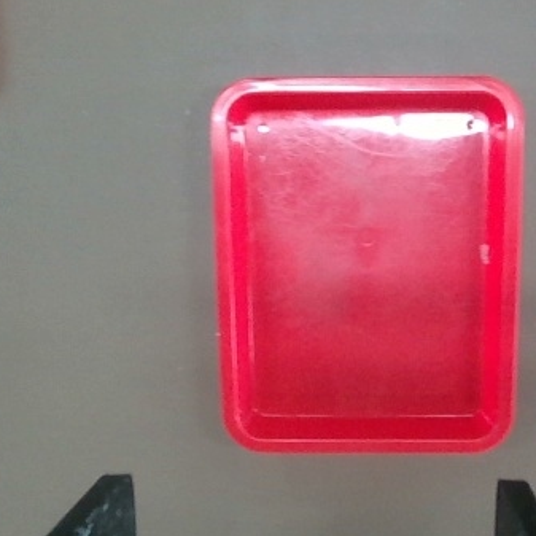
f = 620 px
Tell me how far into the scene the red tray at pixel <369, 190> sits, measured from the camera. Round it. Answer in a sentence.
The estimated depth of the red tray at pixel <369, 190> from the camera is 22in.
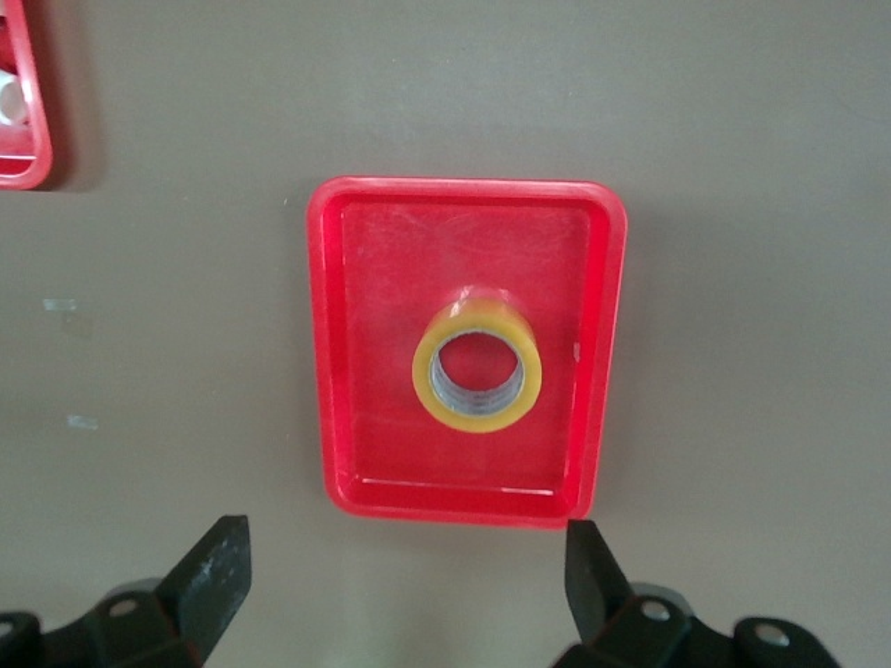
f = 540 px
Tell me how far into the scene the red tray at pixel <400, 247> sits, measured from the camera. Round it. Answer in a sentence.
The estimated depth of the red tray at pixel <400, 247> from the camera is 19in.
